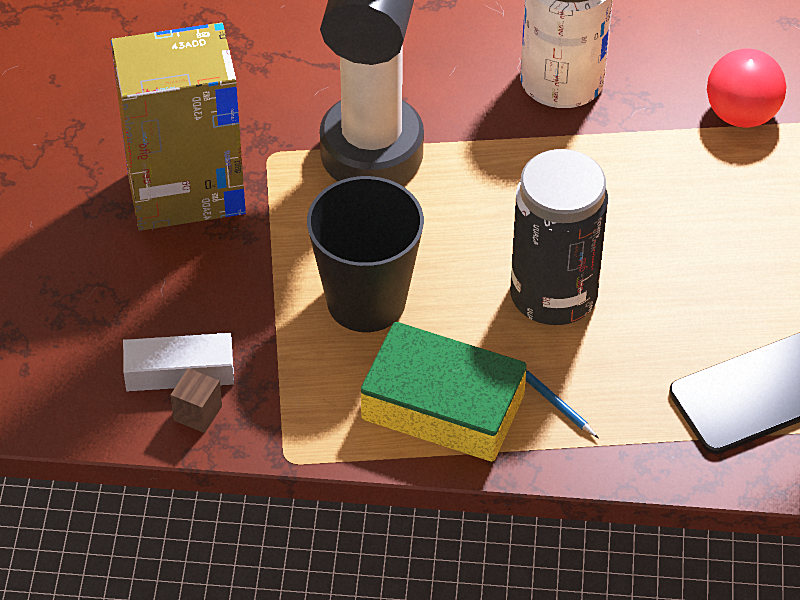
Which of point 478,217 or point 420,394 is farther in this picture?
point 478,217

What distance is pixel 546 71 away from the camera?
206.1 cm

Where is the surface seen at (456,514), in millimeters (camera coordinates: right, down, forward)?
(62, 235, 2668)

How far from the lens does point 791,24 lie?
2161 mm

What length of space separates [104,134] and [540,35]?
0.38 metres

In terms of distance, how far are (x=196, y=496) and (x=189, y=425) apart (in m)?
0.80

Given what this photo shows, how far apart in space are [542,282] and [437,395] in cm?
12.8

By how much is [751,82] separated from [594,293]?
0.24 meters

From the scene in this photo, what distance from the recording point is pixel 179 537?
264.9 centimetres

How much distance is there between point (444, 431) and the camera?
1861 mm

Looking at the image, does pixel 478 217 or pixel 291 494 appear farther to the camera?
pixel 478 217

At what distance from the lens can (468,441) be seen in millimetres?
1859

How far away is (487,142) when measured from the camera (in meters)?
2.07

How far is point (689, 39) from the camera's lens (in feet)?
7.05

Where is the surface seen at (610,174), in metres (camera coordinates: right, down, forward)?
(0.177, -0.105, 2.051)

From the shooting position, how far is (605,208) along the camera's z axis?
186.7cm
